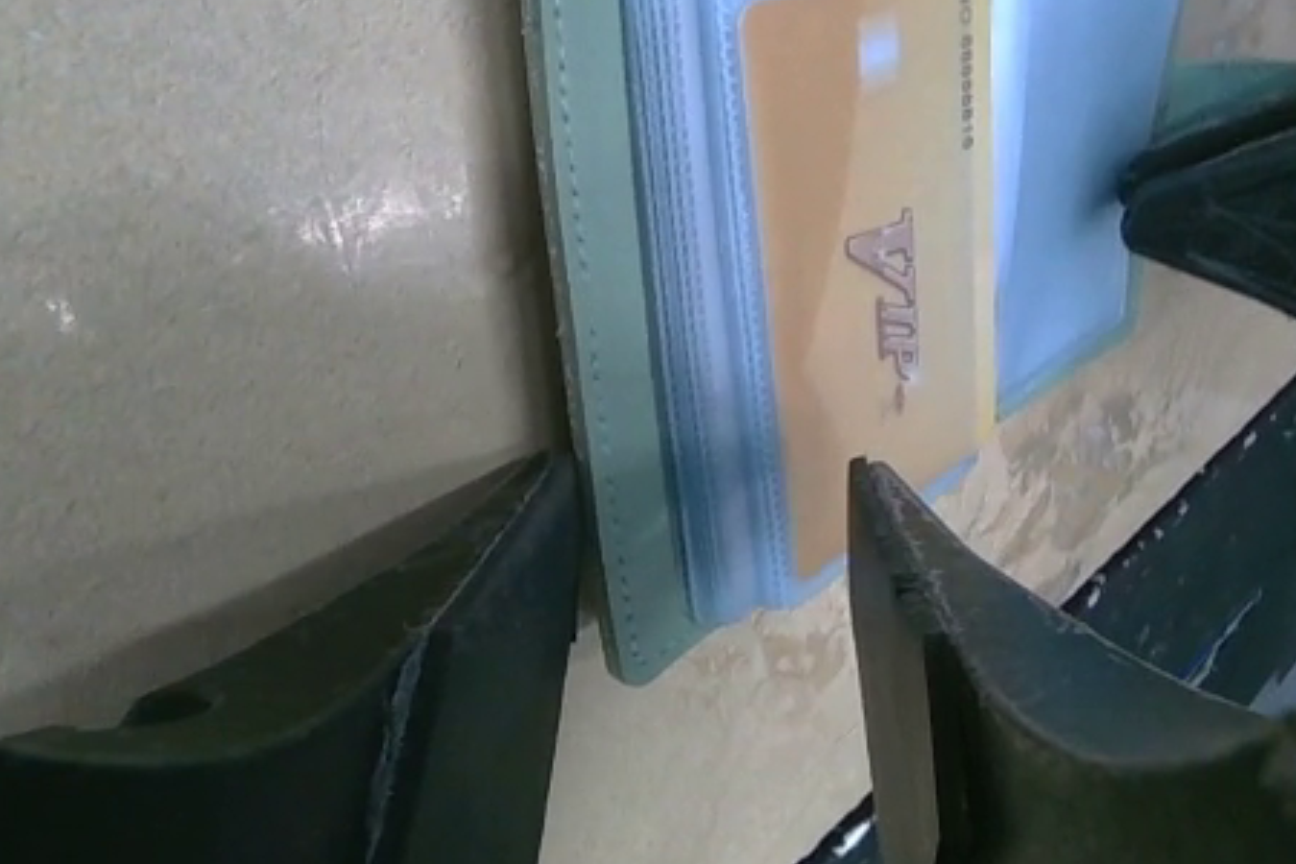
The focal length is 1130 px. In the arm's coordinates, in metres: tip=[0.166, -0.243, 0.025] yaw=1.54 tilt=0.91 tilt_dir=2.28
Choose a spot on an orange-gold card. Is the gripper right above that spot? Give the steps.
Orange-gold card: at (871, 64)
Spot straight below the gripper: (692, 475)
Error right in the picture ≈ 0.029 m
Error up in the picture ≈ 0.053 m
Picture right, in the arm's axes = (cos(yaw), sin(yaw)) = (cos(1.54), sin(1.54)) = (0.031, 1.000)
Picture up, in the arm's axes = (-sin(yaw), cos(yaw)) = (-1.000, 0.031)
Move = error right × picture right + error up × picture up = 0.029 × (0.031, 1.000) + 0.053 × (-1.000, 0.031) = (-0.052, 0.031) m
New position = tip + move = (0.166, -0.243) + (-0.052, 0.031) = (0.114, -0.212) m
Distance to move = √((-0.052)² + 0.031²) = 0.061 m
Lined up (within 0.02 m)? 0.061 ≥ 0.02, so no
